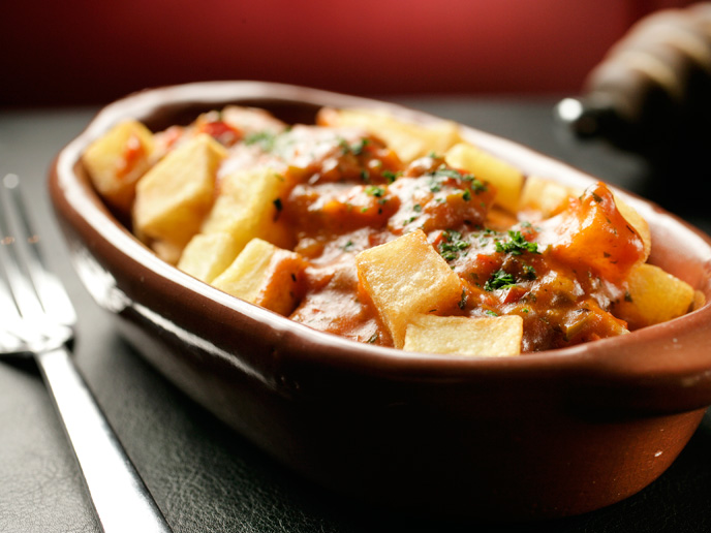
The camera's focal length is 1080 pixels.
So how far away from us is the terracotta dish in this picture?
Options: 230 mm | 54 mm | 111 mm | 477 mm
230 mm
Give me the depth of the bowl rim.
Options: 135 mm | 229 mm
229 mm
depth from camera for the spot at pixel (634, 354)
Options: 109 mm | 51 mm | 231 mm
231 mm
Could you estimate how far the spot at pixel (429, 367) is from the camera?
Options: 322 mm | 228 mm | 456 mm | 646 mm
228 mm
